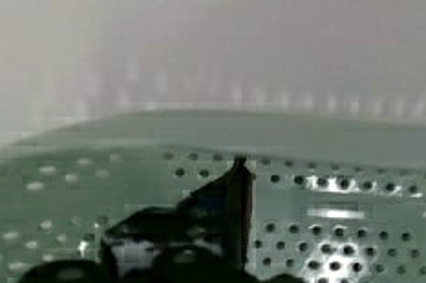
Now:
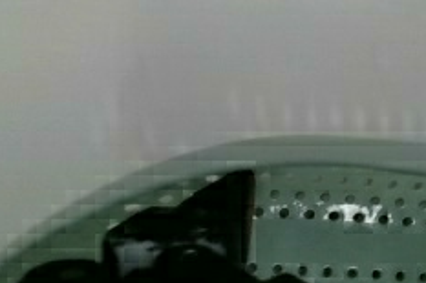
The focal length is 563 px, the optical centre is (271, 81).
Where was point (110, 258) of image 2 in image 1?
on the gripper
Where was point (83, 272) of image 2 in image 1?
on the gripper
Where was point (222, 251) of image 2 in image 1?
on the gripper
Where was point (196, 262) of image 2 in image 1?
on the gripper
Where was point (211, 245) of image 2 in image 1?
on the gripper
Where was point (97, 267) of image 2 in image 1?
on the gripper
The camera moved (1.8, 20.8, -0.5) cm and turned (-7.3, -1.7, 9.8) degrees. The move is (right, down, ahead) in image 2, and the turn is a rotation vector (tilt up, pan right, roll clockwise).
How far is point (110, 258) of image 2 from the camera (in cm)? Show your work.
Match in image 1: it moves with the camera, so can't triangulate
Estimated depth: about 10.6 cm
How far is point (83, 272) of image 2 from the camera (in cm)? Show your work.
Match in image 1: it moves with the camera, so can't triangulate
Estimated depth: about 9.6 cm
